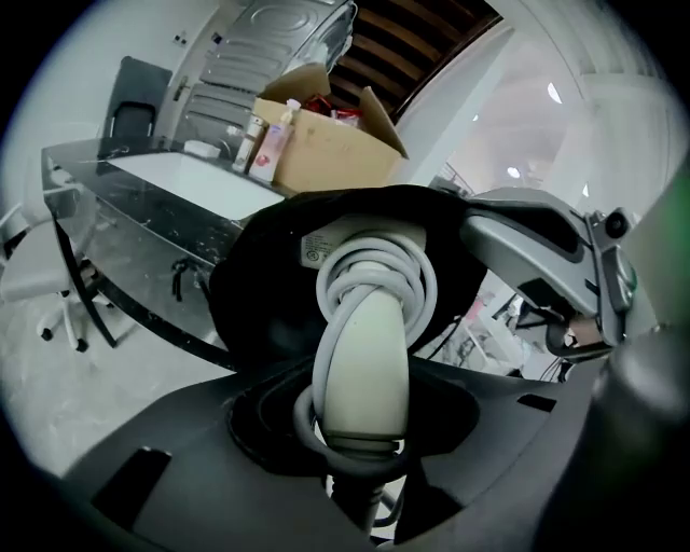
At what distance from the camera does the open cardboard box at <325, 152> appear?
about 44.0 centimeters
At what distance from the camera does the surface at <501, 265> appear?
about 6.9 centimeters
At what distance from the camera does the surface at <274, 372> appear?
about 6.5 centimeters
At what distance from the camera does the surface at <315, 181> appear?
about 50.2 centimeters
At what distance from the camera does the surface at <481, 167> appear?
about 323.3 centimeters
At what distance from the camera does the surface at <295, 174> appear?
about 48.6 centimeters
